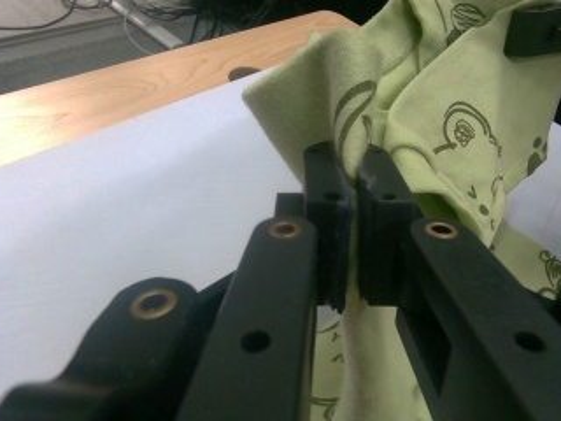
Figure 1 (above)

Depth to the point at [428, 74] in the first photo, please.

6.7 inches.

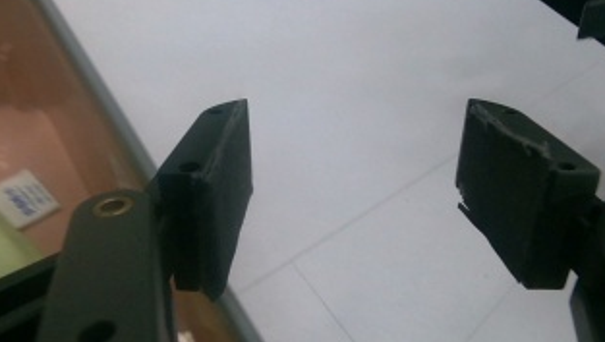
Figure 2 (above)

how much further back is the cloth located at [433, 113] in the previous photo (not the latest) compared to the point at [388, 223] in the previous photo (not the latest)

3.2 inches.

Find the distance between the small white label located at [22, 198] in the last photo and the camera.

8.4 inches.

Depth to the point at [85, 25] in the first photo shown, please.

62.1 inches.

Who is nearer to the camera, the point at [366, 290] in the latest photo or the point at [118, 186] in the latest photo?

The point at [118, 186] in the latest photo.

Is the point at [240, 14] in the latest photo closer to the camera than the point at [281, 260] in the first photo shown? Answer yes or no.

No.

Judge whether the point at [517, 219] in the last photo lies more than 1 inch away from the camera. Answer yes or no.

Yes.

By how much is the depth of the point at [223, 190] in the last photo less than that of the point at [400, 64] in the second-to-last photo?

3.9 inches.

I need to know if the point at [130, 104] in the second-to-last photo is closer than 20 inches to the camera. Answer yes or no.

Yes.

